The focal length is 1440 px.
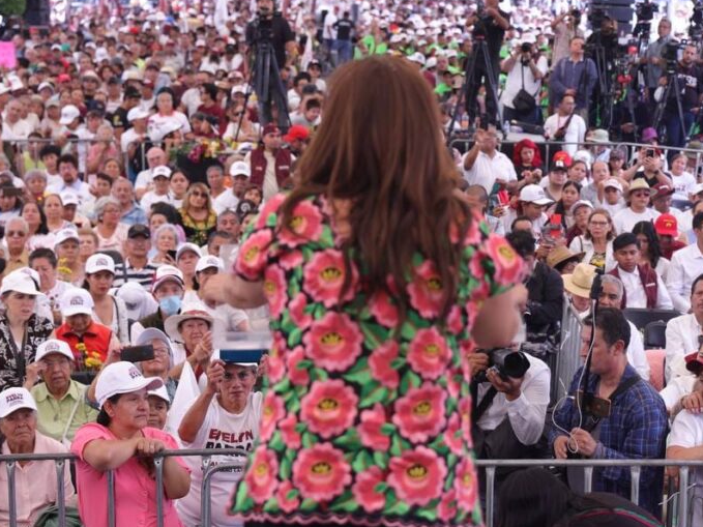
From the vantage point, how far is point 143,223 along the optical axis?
11772 mm

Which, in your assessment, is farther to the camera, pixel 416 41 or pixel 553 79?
pixel 416 41

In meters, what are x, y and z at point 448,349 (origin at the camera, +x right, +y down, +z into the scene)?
(0.18, 0.16, 2.61)

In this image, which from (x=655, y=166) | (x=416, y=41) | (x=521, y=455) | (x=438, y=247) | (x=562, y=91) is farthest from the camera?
(x=416, y=41)

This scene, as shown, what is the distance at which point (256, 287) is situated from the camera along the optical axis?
2.65 m

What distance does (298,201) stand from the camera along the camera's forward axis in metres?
2.59

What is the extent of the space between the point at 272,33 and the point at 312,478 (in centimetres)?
1447

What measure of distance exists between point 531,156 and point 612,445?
9.13m

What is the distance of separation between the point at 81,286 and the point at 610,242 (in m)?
3.70

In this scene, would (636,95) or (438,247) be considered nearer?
(438,247)

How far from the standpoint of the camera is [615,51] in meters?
17.7

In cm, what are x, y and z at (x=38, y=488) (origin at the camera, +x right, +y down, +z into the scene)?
(-130, 94, 601)

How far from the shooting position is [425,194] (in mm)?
2553

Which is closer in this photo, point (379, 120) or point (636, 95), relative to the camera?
point (379, 120)

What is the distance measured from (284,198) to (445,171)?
11.7 inches

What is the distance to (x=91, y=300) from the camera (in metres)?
8.17

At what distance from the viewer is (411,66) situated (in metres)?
2.67

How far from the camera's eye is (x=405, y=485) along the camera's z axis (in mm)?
2568

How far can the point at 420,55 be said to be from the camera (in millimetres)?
25876

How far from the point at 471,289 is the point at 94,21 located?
35.1 meters

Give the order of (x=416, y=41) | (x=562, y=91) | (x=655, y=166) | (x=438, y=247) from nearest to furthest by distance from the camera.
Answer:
(x=438, y=247), (x=655, y=166), (x=562, y=91), (x=416, y=41)

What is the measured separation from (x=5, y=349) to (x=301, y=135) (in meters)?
6.16

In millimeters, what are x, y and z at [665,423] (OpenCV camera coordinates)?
(1200, 614, 5482)
